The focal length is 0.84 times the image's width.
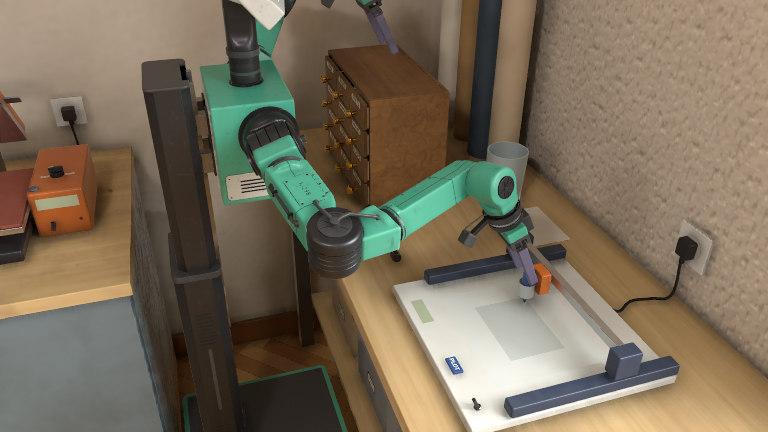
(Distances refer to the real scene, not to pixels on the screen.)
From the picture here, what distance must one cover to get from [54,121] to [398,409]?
1370 millimetres

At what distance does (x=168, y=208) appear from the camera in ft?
4.345

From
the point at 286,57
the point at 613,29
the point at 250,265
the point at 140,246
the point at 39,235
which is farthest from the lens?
the point at 250,265

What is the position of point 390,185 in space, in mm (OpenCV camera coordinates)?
(16, -76, 1624)

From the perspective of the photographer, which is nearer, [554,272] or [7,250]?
[554,272]

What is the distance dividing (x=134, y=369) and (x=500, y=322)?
86.9 cm

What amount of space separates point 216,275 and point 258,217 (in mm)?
836

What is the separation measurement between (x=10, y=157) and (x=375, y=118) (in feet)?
3.677

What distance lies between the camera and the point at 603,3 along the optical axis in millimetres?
1450

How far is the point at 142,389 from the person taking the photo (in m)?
1.567

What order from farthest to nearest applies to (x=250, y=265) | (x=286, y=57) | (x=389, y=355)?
(x=250, y=265)
(x=286, y=57)
(x=389, y=355)

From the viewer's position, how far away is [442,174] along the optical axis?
3.750 feet

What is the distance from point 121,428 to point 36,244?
1.625ft

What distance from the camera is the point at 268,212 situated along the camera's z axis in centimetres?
223.7

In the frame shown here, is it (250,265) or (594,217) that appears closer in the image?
(594,217)

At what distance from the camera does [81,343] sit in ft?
4.750

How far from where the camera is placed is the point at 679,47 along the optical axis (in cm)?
125.3

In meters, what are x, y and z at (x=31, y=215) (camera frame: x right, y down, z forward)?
(-0.851, -0.001, 1.569)

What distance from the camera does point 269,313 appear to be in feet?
8.072

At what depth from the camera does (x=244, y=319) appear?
7.998 ft

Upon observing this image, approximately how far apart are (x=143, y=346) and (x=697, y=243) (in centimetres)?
123.3

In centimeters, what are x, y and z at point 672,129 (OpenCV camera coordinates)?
(58.0, -17.4, 130.6)

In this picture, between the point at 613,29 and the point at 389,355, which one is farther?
the point at 613,29
